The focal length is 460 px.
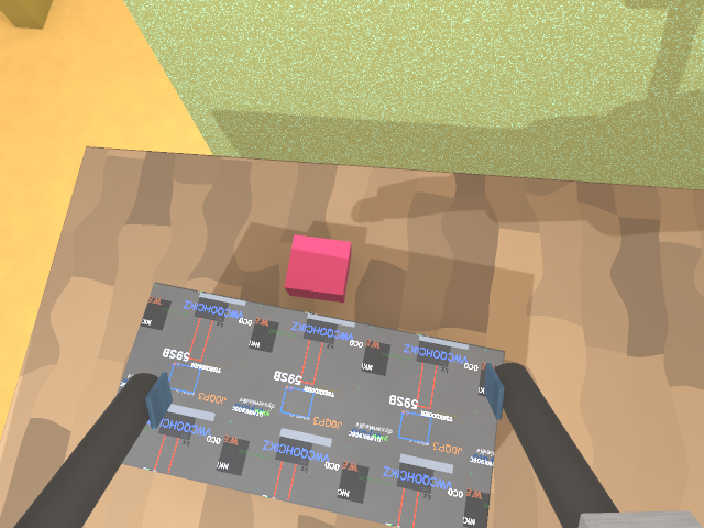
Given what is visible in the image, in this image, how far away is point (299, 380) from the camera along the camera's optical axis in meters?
0.228

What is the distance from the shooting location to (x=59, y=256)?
333 mm

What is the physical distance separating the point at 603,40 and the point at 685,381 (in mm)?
296

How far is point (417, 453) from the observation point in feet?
0.712

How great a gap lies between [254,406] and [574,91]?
17.66 inches

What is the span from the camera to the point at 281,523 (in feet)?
0.918

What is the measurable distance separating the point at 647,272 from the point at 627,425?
4.18 inches

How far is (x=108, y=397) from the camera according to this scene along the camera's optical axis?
0.995 feet

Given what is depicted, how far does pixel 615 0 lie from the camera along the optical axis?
37.0 centimetres

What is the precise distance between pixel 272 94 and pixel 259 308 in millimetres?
359

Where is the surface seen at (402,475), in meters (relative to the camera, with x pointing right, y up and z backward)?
(0.023, -0.099, -0.214)

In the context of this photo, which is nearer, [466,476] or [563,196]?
[466,476]

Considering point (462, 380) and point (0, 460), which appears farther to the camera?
point (0, 460)

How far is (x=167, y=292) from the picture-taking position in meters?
0.242

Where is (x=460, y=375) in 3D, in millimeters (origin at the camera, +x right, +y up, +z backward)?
(54, -55, -227)

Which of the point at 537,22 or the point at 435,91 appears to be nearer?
the point at 537,22

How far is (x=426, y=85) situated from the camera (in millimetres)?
485
